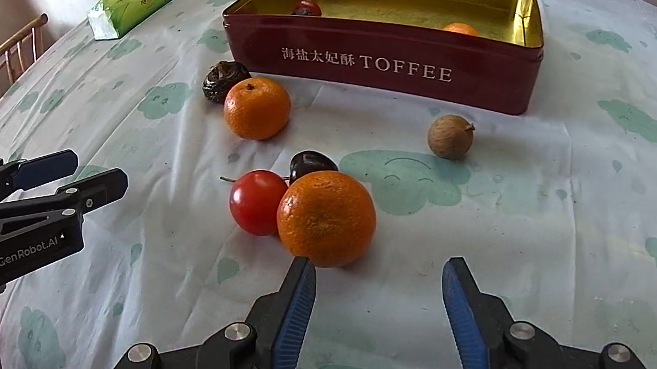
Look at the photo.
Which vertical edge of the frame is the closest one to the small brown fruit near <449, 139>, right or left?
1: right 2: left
1
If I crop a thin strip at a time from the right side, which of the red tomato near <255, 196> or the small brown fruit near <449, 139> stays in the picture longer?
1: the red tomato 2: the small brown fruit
1
